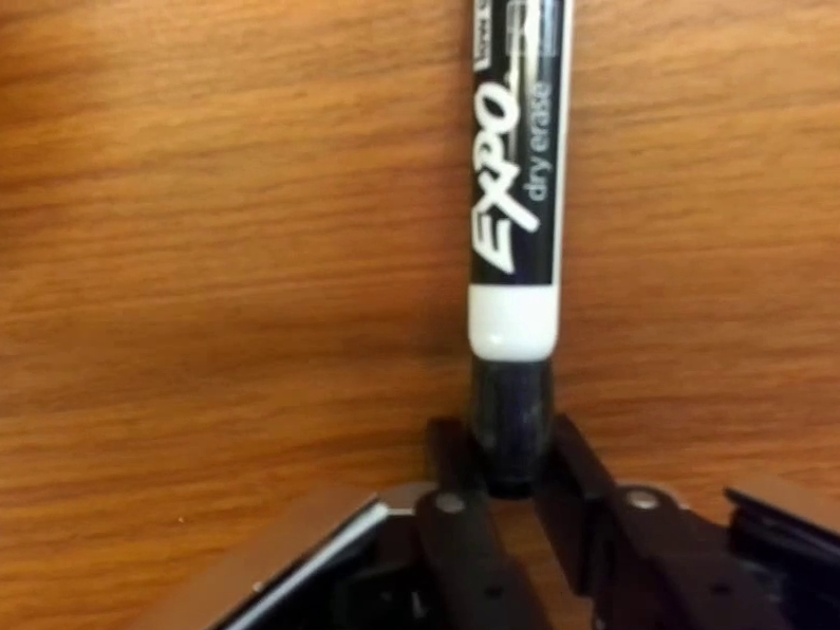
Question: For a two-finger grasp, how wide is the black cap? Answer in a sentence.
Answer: The physical width of the black cap comes out to 16 mm.

